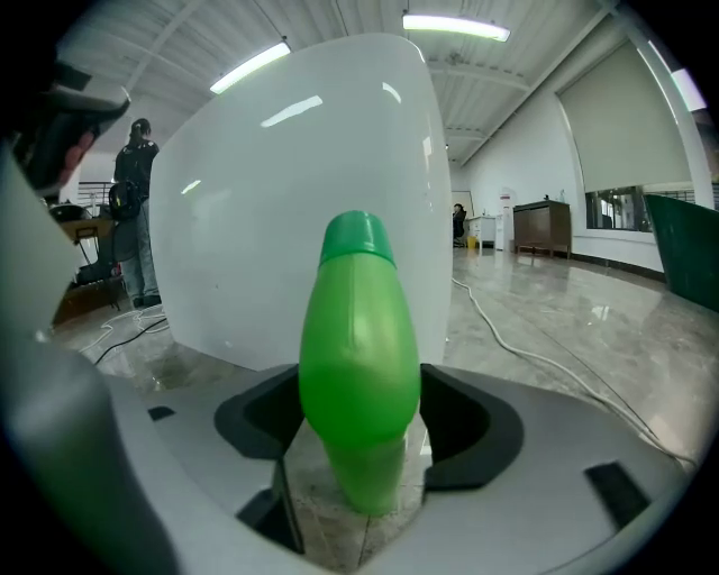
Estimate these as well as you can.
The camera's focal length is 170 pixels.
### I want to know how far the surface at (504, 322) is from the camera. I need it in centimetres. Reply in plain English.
39.2 centimeters or so.

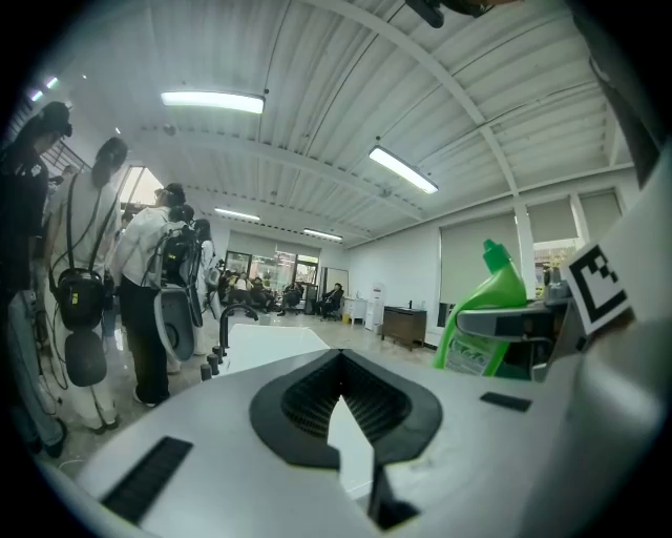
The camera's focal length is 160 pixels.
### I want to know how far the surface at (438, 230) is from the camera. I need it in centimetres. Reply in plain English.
304.8 centimeters or so.

